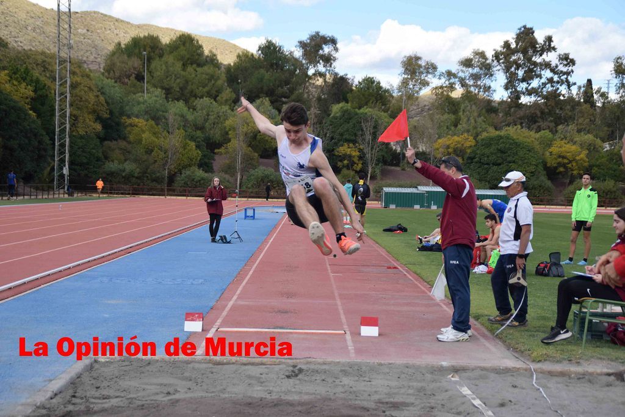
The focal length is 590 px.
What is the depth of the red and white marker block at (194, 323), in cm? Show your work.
Edges: (193, 312), (193, 332)
Actual size: about 22.5 cm
Size in the image = 332 - 312 = 20 px
Distance from the camera = focal length * actual size / size in the image = 590 * 22.5 / 20 = 663.8 cm
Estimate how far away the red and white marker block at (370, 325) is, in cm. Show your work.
Edges: (369, 316), (369, 336)
Actual size: about 23.0 cm
Size in the image = 336 - 316 = 20 px
Distance from the camera = focal length * actual size / size in the image = 590 * 23.0 / 20 = 678.5 cm
